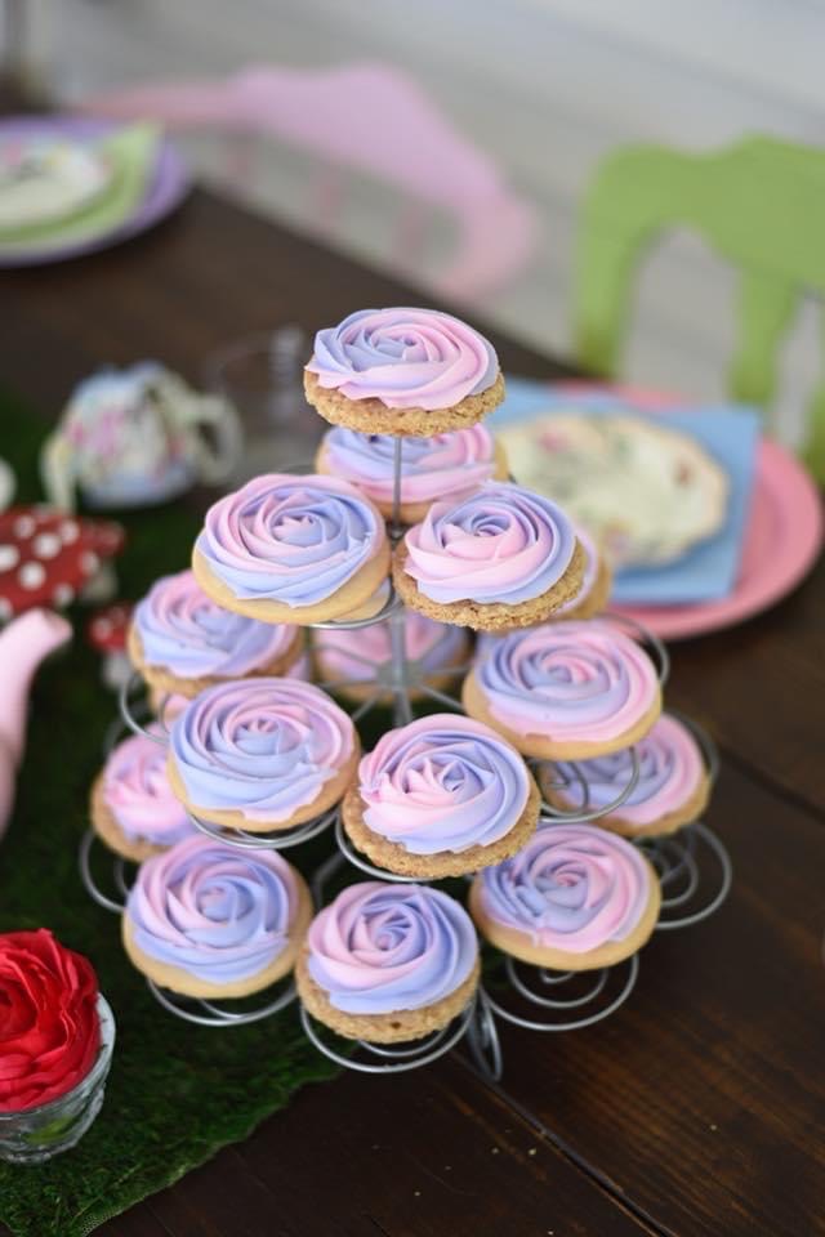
The decorative teacup appears at a camera distance of 118.9 centimeters.
Seen from the camera, the tiered metal cookie stand lies at a depth of 93.4 centimeters.
The estimated depth of the blue napkin from the camera is 124.1 centimeters.
Seen from the camera, point (32, 1031) lies at a depth of 82.5 centimeters.
